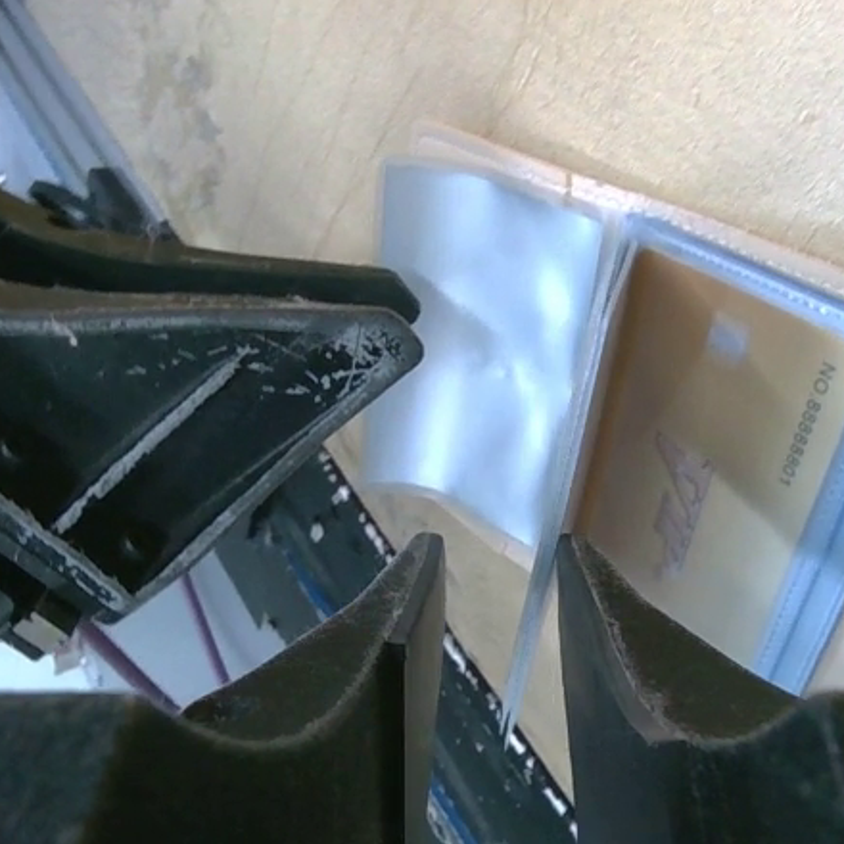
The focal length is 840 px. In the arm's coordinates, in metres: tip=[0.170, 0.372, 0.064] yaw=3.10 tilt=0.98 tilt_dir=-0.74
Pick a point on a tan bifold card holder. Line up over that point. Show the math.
Tan bifold card holder: at (681, 396)
Where the gripper would land: (688, 479)
Gap right in the image ≈ -0.003 m
Gap up in the image ≈ 0.019 m
Image right, in the arm's axes = (cos(yaw), sin(yaw)) = (cos(3.10), sin(3.10)) = (-0.999, 0.042)
Image up, in the arm's axes = (-sin(yaw), cos(yaw)) = (-0.042, -0.999)
Move = gap right × image right + gap up × image up = -0.003 × (-0.999, 0.042) + 0.019 × (-0.042, -0.999) = (0.002, -0.019) m
Goal = tip + move = (0.170, 0.372) + (0.002, -0.019) = (0.172, 0.353) m
Length of the move = √(0.002² + (-0.019)²) = 0.019 m
Lined up before moving (within 0.02 m)? 0.019 < 0.02, so yes
